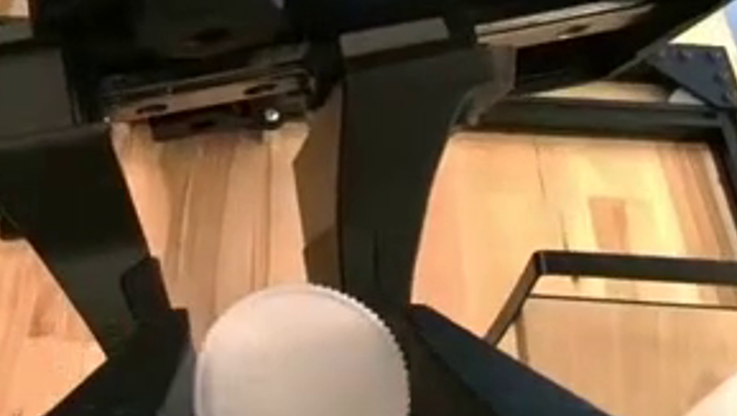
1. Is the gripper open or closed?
The gripper is open, with a gap between its black fingers.
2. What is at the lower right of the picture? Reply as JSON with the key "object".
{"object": "thin black frame"}
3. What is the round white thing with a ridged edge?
It looks like a plastic lid or cap.
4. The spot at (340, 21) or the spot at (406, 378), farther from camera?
the spot at (340, 21)
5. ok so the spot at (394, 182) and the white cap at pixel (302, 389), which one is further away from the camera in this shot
Looks like the spot at (394, 182).
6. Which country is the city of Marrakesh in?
Morocco
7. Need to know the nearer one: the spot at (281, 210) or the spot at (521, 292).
The closer one is the spot at (521, 292).
